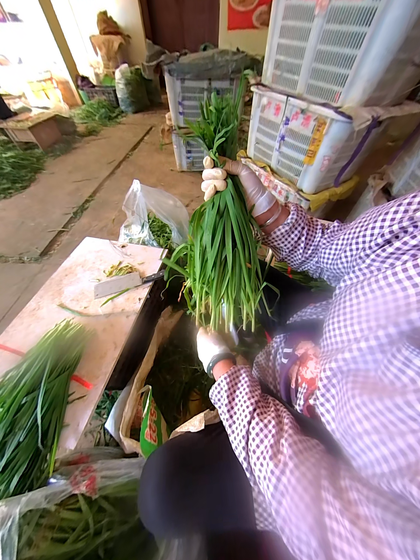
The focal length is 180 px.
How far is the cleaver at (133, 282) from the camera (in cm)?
68.2
